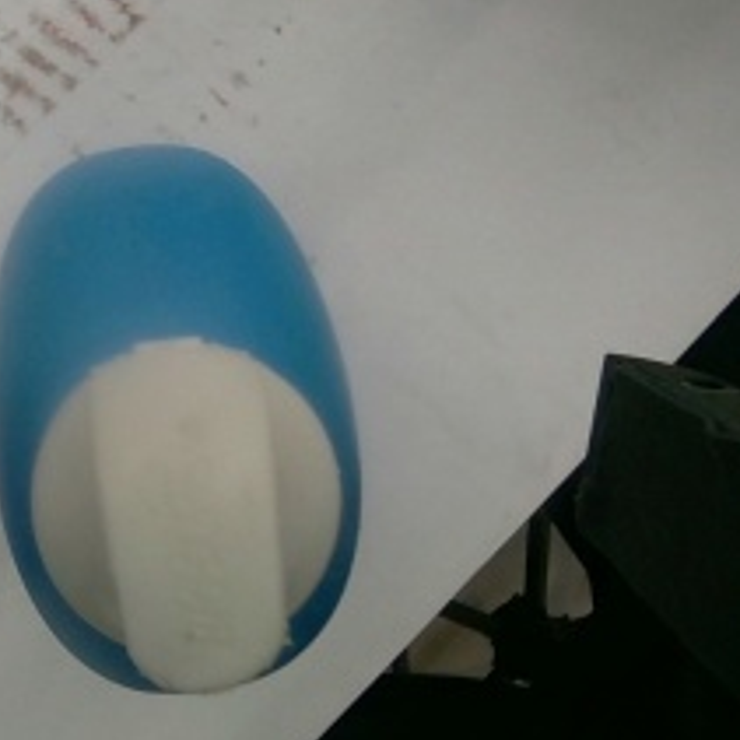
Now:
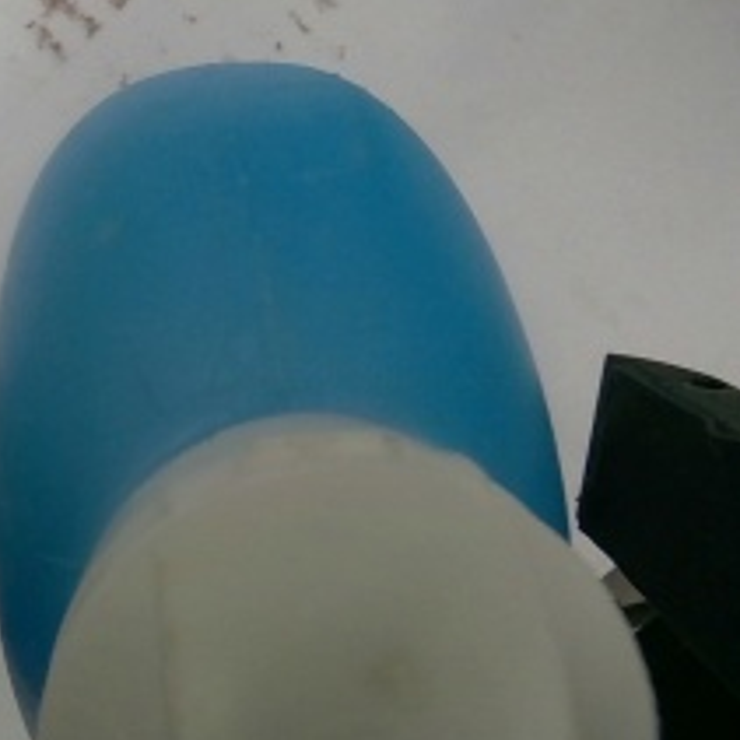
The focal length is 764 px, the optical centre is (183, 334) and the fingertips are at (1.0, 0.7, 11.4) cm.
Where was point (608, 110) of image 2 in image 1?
[472, 161]
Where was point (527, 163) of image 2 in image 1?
[409, 206]
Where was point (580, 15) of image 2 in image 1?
[446, 86]
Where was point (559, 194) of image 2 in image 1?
[436, 230]
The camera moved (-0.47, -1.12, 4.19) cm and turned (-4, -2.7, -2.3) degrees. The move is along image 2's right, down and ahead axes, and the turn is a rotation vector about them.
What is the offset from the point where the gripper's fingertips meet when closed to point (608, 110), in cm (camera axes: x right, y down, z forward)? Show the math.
Same point in image 1: (472, 161)
Lens distortion: small
Without the rotation = (472, 161) rotated by (4, 2.7, 2.3) degrees = (528, 113)
Disparity in x = 528 - 608 = -80 px
Pixels from centre = 528 - 183 = 345 px
Depth = (focal length · move right - pixels from centre · move ahead) / disparity = (764 · (-0.47) - 345 · 4.19) / (-80) = (-359.08 - 1445.55) / (-80) = -1804.63 / (-80) = 22.6 cm
Right of the camera = (x - centre x) · depth / focal length = (608 - 183) · 22.6 / 764 = 12.6 cm
Down from the camera = (y - centre y) · depth / focal length = (110 - 334) · 22.6 / 764 = -6.6 cm
Offset = (right, down, depth) - fingertips = (12.6, -6.6, 22.6) - (1.0, 0.7, 11.4) = (11.6, -7.3, 11.2) cm
Would the fingertips close on that exact spot? no
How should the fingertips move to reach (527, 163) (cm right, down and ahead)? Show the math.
Same point in image 1: (409, 206)
Lens distortion: small
Without the rotation = (409, 206) rotated by (4, 2.7, 2.3) degrees = (458, 158)
Disparity in x = 458 - 527 = -69 px
Pixels from centre = 458 - 183 = 275 px
Depth = (focal length · move right - pixels from centre · move ahead) / disparity = (764 · (-0.47) - 275 · 4.19) / (-69) = (-359.08 - 1152.25) / (-69) = -1511.33 / (-69) = 21.9 cm
Right of the camera = (x - centre x) · depth / focal length = (527 - 183) · 21.9 / 764 = 9.9 cm
Down from the camera = (y - centre y) · depth / focal length = (163 - 334) · 21.9 / 764 = -4.9 cm
Offset = (right, down, depth) - fingertips = (9.9, -4.9, 21.9) - (1.0, 0.7, 11.4) = (8.9, -5.6, 10.5) cm
Would the fingertips close on that exact spot? no
